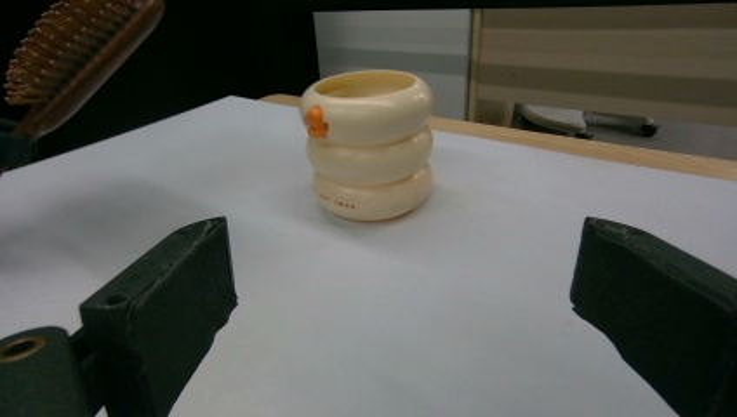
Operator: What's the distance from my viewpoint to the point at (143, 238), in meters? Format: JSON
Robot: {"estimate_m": 0.309}
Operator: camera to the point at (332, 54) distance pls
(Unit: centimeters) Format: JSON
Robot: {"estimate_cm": 170.5}
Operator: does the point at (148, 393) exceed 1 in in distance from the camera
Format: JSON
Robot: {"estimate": true}
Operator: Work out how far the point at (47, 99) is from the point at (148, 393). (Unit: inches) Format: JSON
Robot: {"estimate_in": 10.8}
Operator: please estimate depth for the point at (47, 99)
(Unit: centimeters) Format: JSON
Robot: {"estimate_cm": 24.6}
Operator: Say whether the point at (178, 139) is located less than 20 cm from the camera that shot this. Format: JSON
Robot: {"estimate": false}
